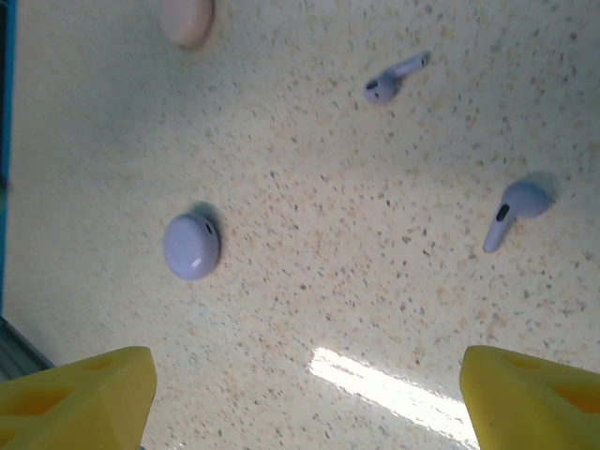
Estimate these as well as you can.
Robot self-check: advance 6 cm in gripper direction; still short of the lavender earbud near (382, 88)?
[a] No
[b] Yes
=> [b] Yes
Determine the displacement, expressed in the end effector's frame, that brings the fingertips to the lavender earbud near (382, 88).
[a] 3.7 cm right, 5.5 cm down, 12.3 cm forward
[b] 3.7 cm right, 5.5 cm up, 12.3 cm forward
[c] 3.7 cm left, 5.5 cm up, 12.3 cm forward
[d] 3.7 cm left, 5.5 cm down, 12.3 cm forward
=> [b] 3.7 cm right, 5.5 cm up, 12.3 cm forward
